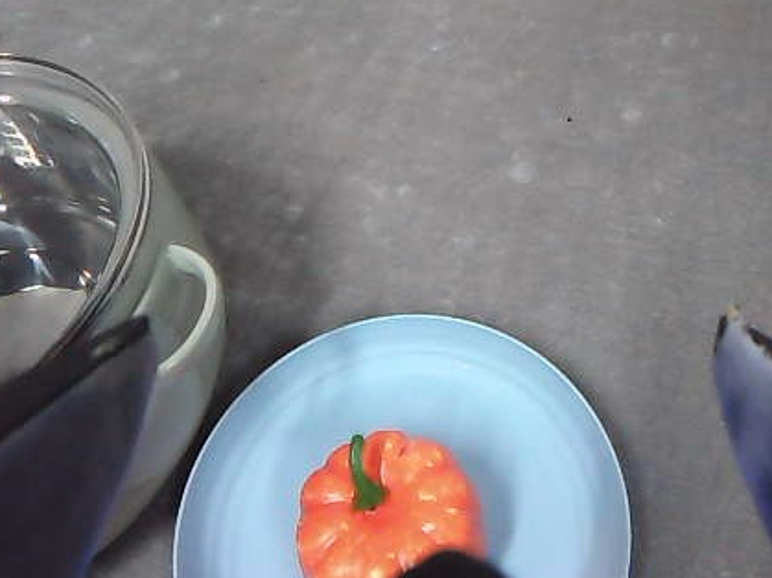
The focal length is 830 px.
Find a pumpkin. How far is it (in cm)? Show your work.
Position in the image: (387, 521)
Edge pixels: (302, 571), (460, 466)
Size in the image = sqrt((460 - 302)^2 + (571 - 466)^2) = 190 px
Actual size ≈ 7.4 cm
Depth = focal length * actual size / size in the image = 830 * 7.4 / 190 = 32.3 cm
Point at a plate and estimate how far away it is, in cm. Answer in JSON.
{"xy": [551, 459], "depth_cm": 39.9}
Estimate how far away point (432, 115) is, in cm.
57.0
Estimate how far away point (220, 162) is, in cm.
55.5
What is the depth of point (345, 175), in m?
0.538
